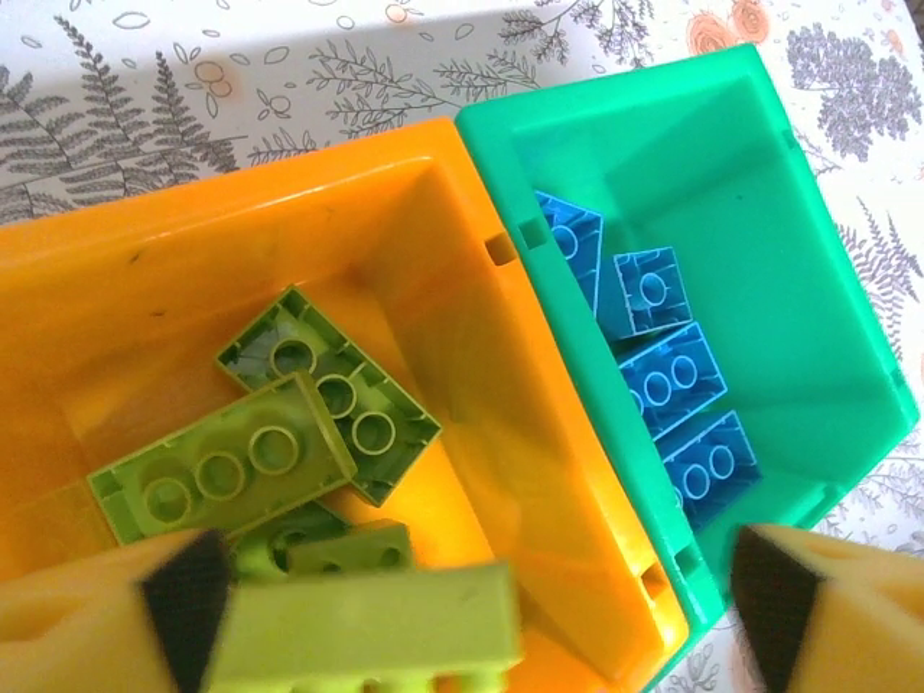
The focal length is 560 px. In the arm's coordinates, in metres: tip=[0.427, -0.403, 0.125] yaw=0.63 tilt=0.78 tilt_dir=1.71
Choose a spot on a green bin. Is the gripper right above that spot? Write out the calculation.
Green bin: at (809, 188)
Spot straight below the gripper: (376, 524)
Offset right in the picture ≈ 0.129 m
Offset up in the picture ≈ 0.103 m
Picture right, in the arm's axes = (cos(yaw), sin(yaw)) = (cos(0.63), sin(0.63)) = (0.808, 0.589)
Picture up, in the arm's axes = (-sin(yaw), cos(yaw)) = (-0.589, 0.808)
Move = offset right · picture right + offset up · picture up = 0.129 · (0.808, 0.589) + 0.103 · (-0.589, 0.808) = (0.044, 0.159) m
Goal = tip + move = (0.427, -0.403) + (0.044, 0.159) = (0.471, -0.244) m
Length of the move = √(0.044² + 0.159²) = 0.165 m
Lined up (within 0.02 m)? 0.165 ≥ 0.02, so no
